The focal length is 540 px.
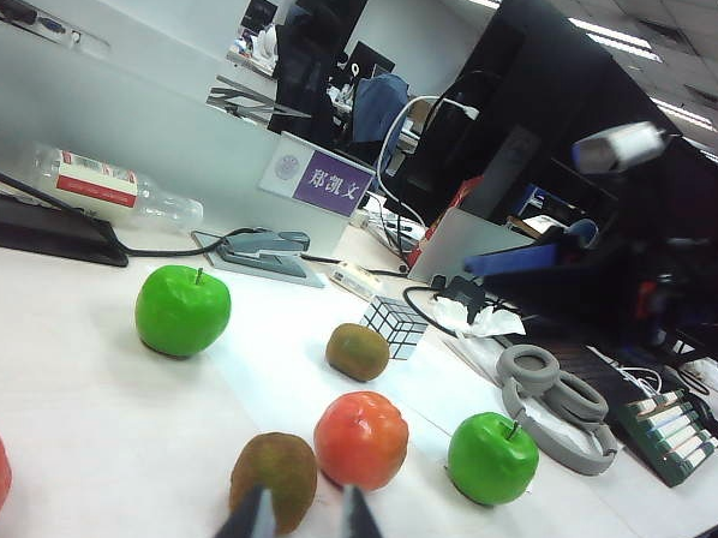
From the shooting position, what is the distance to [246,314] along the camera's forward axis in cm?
62.1

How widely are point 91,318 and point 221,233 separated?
0.328 m

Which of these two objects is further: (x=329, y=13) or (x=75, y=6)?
(x=329, y=13)

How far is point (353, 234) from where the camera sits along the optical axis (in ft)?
3.807

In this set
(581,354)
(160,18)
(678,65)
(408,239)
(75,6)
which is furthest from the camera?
(678,65)

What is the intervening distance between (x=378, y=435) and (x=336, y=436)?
33 mm

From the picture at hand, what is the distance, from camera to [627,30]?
6024mm

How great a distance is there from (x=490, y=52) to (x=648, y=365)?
87.0 cm

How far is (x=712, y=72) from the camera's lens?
5695 mm

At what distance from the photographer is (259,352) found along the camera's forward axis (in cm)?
56.1

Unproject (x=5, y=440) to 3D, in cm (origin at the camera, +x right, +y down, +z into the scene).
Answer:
(-21.5, 10.4, 33.1)

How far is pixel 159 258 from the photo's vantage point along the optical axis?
635 millimetres

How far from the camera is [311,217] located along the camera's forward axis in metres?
0.857

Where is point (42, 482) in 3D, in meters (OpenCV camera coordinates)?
(-0.185, 0.125, 0.319)

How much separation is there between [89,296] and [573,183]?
1202 millimetres

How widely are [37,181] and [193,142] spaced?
0.192 m

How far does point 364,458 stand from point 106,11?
639 mm

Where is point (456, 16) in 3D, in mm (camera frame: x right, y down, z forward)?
(1203, -3107, 6774)

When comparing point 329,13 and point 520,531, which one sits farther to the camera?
point 329,13

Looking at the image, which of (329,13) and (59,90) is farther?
(329,13)

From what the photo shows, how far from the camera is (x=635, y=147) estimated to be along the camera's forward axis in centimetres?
33.7

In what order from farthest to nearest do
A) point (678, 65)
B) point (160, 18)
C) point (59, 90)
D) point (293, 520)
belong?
1. point (678, 65)
2. point (160, 18)
3. point (59, 90)
4. point (293, 520)

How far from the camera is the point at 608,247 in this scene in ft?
1.047
